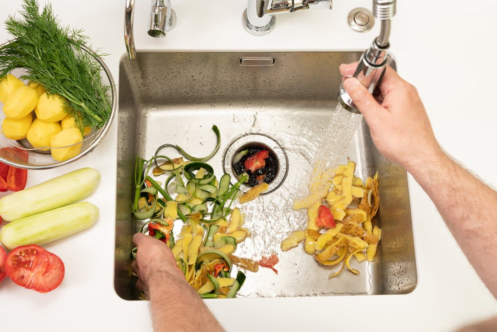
the sliced tomato @ (34, 268) distance from viewpoint	0.781 meters.
farther object (the peeled potato @ (42, 132) | the yellow peel pile @ (348, 217))	The yellow peel pile.
camera-to-drain strainer basket @ (261, 144) distance	1.030 meters.
